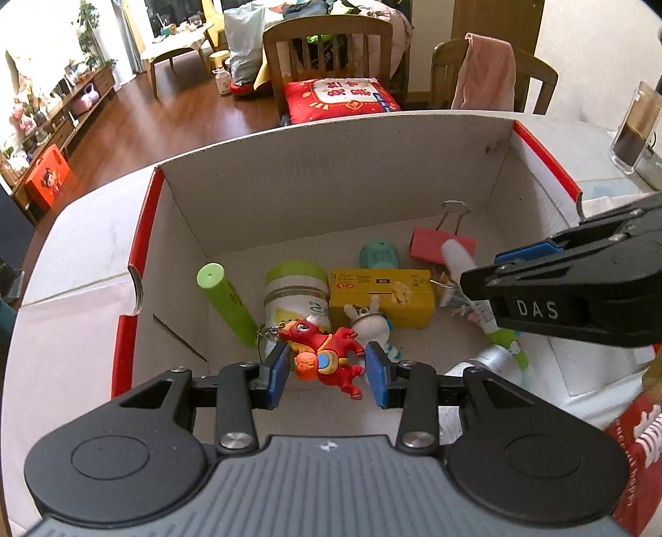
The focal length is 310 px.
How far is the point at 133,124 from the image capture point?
6.803ft

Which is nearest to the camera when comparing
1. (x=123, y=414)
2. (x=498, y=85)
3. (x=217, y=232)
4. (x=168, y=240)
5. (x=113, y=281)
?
(x=123, y=414)

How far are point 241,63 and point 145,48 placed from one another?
267.7 centimetres

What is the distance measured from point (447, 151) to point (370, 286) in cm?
12.4

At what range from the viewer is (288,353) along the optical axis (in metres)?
0.131

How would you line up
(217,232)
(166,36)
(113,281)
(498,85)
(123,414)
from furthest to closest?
(166,36), (498,85), (113,281), (217,232), (123,414)

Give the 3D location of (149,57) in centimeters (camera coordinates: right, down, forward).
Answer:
(-169.6, -209.9, 202.9)

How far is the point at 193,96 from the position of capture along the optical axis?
219.2 centimetres

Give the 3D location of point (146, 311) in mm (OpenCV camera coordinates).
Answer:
(-93, 18, 139)

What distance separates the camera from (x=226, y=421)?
68 millimetres

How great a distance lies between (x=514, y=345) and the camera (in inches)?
6.78

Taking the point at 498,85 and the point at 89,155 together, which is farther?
the point at 89,155

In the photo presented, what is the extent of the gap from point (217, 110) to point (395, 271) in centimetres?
230.5

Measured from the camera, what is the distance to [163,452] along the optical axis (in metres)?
0.051

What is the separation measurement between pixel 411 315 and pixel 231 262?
6.12 inches

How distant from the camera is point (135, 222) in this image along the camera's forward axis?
0.308 meters

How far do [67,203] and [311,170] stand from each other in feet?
7.631

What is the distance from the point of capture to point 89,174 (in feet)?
5.675

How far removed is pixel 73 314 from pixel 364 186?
317 mm

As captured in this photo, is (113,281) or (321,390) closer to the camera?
(321,390)

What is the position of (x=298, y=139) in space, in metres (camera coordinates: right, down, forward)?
(-0.019, -0.092, 0.192)

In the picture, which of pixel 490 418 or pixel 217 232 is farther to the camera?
pixel 217 232

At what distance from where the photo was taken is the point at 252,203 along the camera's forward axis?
22.7 centimetres
